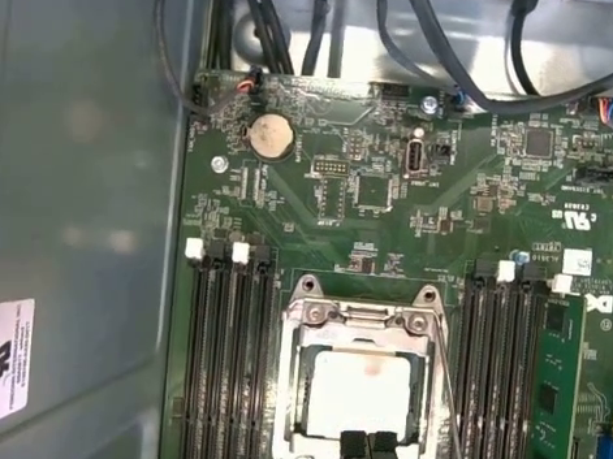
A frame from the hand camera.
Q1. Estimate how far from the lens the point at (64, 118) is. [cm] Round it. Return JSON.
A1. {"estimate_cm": 15}

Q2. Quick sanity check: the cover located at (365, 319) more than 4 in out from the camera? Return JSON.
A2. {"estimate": true}

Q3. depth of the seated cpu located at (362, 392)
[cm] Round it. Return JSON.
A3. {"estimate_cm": 23}

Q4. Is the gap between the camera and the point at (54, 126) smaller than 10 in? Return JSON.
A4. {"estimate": true}

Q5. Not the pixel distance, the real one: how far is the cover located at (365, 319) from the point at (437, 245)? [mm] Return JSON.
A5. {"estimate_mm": 48}

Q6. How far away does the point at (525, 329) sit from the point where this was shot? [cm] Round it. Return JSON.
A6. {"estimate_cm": 23}

